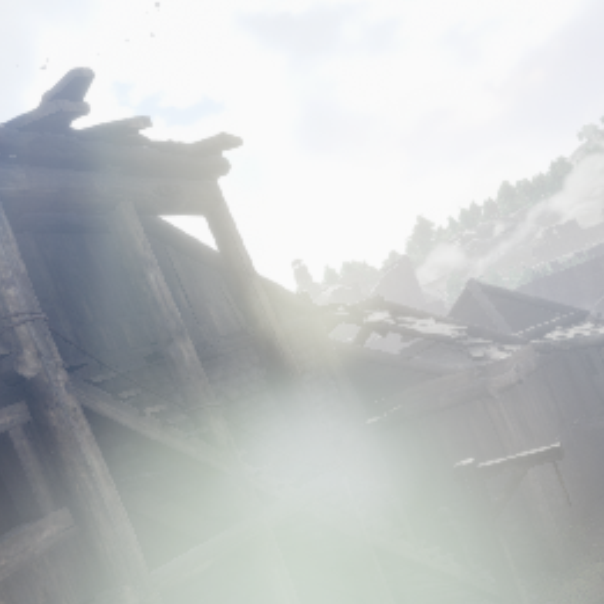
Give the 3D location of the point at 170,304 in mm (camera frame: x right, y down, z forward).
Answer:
(-1793, 87, 10242)

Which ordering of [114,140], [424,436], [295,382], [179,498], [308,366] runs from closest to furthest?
[114,140]
[179,498]
[295,382]
[308,366]
[424,436]

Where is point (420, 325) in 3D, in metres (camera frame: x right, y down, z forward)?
(3.44, 0.77, 21.36)

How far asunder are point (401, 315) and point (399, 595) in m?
9.87

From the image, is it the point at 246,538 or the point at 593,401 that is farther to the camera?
the point at 593,401

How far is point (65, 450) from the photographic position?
26.3 ft

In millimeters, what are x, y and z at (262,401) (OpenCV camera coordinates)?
(-776, 2079, 14850)

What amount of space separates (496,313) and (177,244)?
64.0ft

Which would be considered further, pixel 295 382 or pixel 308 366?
pixel 308 366

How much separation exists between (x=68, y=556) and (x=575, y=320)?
22.6 metres

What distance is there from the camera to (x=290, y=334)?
54.5 feet

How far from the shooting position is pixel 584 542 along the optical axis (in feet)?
62.4

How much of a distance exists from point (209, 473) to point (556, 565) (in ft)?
38.5

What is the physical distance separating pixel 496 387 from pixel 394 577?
685 centimetres

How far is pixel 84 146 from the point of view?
988 centimetres

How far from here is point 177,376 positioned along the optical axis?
1012 centimetres

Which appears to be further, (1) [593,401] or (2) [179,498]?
(1) [593,401]

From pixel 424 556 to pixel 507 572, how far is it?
3092 millimetres

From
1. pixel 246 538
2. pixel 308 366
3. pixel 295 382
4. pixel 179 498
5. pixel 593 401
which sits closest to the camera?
pixel 246 538

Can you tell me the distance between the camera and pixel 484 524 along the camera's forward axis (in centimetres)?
1030

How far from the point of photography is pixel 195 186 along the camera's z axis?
465 inches

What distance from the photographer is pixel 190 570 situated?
8591 millimetres

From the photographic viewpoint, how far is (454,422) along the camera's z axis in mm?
19327
